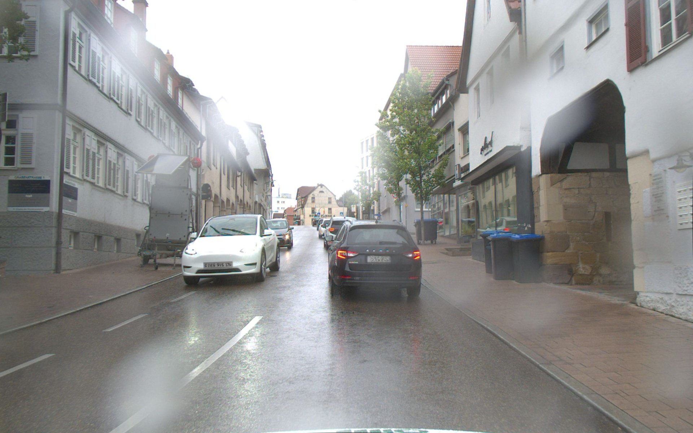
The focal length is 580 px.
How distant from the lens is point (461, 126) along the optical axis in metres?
30.1

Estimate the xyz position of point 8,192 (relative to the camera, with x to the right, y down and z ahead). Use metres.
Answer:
(-9.04, -0.50, 15.31)

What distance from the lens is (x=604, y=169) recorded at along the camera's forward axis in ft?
46.0

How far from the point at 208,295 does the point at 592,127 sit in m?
9.37

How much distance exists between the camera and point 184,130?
1213 inches

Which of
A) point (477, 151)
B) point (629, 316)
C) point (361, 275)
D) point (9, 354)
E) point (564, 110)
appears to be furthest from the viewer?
point (477, 151)

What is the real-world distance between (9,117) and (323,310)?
11.0 m

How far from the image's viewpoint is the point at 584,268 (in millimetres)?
13249

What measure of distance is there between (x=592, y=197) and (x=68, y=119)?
13.9 metres

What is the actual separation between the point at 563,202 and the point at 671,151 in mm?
4525

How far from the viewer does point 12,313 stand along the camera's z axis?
389 inches

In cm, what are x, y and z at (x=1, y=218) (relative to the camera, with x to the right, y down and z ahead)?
(-914, 13, 1521)

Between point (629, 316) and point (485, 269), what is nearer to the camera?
point (629, 316)

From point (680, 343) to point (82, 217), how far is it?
15.8m

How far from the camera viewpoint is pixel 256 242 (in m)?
14.4

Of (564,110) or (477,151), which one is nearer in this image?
(564,110)

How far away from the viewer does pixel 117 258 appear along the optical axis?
66.4 ft

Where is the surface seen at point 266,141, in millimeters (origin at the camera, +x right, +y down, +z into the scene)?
(-10996, -8687, 74732)

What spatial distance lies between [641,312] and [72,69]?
15.2m

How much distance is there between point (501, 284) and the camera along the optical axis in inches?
514

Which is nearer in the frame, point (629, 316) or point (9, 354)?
point (629, 316)

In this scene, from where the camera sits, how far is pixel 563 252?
522 inches

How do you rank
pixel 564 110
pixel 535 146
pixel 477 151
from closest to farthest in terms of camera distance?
pixel 564 110 → pixel 535 146 → pixel 477 151
